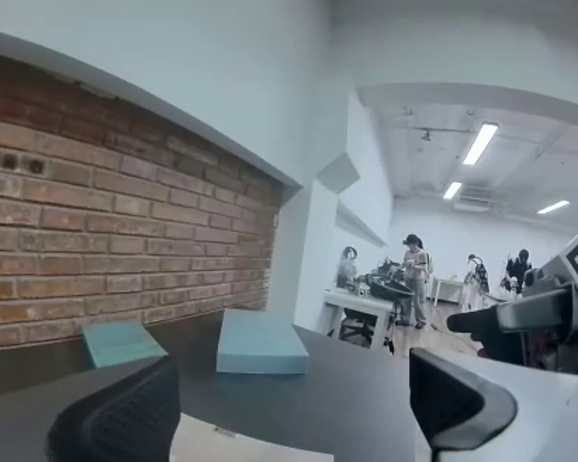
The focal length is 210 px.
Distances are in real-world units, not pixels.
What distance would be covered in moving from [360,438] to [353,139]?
129.4 centimetres

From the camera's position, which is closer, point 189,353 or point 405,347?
point 189,353

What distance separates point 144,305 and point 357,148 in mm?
1343

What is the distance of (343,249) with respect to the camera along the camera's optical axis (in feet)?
7.82

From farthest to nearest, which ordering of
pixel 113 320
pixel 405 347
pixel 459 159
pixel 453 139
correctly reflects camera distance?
pixel 459 159 → pixel 453 139 → pixel 405 347 → pixel 113 320

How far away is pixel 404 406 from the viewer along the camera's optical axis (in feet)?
1.20

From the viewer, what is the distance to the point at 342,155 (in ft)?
3.51

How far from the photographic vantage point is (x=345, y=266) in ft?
5.63

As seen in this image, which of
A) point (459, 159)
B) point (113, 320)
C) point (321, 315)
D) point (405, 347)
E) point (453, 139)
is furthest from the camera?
point (459, 159)

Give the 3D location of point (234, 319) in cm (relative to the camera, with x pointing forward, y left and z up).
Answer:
(65.3, 18.3, -29.1)

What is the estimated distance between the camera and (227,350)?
18.10 inches

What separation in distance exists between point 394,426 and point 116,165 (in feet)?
3.08

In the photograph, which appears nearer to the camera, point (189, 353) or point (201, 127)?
point (189, 353)

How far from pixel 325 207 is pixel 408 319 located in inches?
121.32

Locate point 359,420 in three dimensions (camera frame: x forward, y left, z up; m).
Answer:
(0.327, -0.145, -0.391)

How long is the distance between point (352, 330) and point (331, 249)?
172.9 cm

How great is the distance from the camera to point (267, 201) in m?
1.12

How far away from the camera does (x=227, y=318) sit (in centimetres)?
65.8

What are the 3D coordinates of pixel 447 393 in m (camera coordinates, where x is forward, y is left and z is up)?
(0.060, -0.066, -0.067)

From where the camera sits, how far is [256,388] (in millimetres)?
406

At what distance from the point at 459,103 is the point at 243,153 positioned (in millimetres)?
1356

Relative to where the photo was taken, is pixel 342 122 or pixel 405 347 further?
pixel 405 347

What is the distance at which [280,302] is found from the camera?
114.3 centimetres
